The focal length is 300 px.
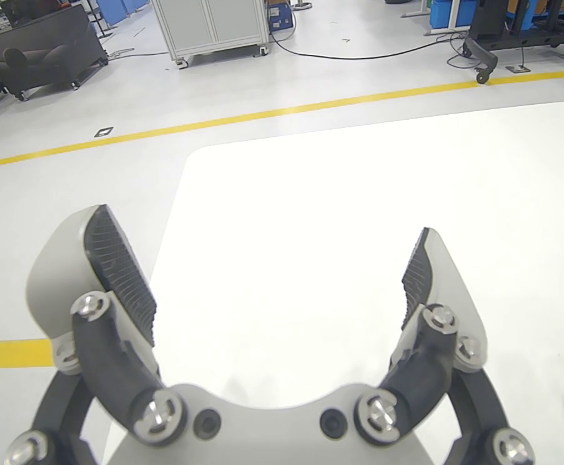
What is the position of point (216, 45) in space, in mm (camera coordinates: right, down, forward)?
(-642, -1833, 2796)

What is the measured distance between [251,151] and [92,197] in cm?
167.8

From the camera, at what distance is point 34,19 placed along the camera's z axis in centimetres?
281.0

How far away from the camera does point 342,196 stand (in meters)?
0.349

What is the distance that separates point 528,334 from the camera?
22.4 centimetres

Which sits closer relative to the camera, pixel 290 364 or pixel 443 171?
pixel 290 364

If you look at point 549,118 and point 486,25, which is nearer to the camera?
point 549,118

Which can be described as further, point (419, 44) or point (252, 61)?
point (252, 61)

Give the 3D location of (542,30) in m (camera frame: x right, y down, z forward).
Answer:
(1.793, -1.381, 1.861)

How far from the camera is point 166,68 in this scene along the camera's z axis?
3027mm

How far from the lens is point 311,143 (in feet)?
1.397

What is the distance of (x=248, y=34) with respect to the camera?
2728mm

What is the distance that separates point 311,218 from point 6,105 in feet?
15.155

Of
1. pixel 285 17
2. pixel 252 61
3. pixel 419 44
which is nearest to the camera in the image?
pixel 419 44

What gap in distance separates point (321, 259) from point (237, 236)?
3.83 inches

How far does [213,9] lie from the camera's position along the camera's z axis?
8.428 feet

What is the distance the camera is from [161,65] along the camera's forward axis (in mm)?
3137

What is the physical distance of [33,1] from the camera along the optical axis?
106.96 inches

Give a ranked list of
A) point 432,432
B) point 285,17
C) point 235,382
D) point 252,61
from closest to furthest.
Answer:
point 432,432 < point 235,382 < point 252,61 < point 285,17

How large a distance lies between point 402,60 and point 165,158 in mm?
1932

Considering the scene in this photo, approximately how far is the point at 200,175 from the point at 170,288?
0.178 m

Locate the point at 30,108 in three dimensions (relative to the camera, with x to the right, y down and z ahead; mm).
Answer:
(-2704, -1331, 2989)

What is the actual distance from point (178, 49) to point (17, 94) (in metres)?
2.082
